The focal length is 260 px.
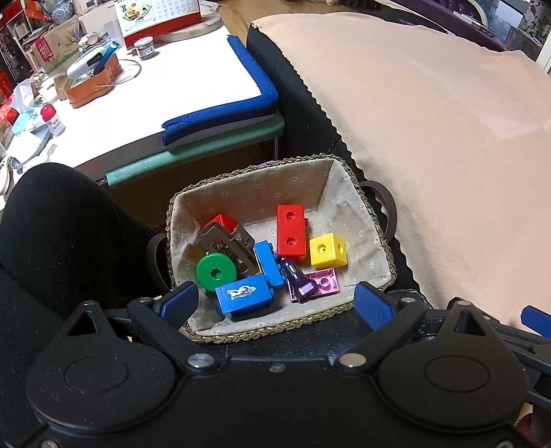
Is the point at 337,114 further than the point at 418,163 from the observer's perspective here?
Yes

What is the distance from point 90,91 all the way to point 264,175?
1.733ft

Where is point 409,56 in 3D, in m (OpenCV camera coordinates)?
(0.270, -0.345, 0.396)

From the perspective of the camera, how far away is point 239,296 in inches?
10.57

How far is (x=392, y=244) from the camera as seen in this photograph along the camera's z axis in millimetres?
276

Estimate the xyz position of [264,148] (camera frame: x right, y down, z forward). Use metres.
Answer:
(-0.028, -0.155, 0.513)

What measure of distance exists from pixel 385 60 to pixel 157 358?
0.517 m

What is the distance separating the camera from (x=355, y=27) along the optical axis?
1.530 ft

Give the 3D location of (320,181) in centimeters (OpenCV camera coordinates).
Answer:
(5.8, -5.9, 34.6)

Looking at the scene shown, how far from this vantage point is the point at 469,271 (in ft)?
0.695

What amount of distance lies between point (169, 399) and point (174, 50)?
0.786m

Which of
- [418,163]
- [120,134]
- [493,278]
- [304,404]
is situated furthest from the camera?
[120,134]

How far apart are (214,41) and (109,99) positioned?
33.2 centimetres

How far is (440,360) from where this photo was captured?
2.06 inches

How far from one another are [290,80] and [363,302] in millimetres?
405

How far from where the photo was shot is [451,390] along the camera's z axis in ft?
0.133

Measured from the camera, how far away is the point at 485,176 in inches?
9.50

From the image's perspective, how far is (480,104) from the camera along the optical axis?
12.57 inches

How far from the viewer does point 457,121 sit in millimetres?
289

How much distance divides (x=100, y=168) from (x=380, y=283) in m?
0.495

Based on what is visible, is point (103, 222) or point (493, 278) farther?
point (493, 278)

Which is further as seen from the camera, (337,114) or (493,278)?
(337,114)

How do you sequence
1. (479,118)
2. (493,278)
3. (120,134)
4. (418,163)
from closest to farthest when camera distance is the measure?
(493,278) < (418,163) < (479,118) < (120,134)
